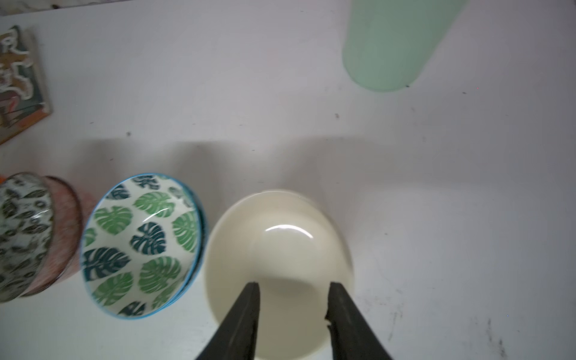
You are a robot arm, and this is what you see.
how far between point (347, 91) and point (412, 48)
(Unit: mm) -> approx 81mm
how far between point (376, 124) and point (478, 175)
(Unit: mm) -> approx 121mm
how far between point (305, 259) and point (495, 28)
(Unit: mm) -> approx 355mm
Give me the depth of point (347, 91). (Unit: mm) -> 263mm.
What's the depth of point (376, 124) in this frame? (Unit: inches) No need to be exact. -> The depth is 10in.
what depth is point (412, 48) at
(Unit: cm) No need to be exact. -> It's 20cm away.
